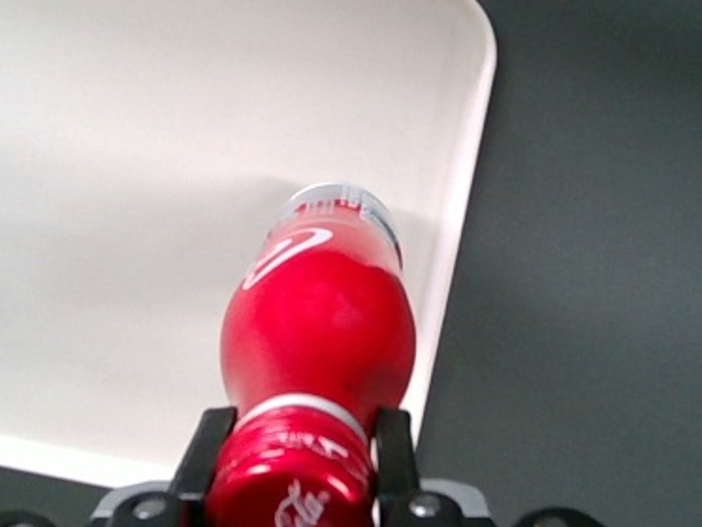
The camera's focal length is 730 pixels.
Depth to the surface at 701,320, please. 36.5 cm
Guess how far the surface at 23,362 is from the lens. 36.4 cm
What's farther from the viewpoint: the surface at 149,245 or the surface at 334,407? The surface at 149,245
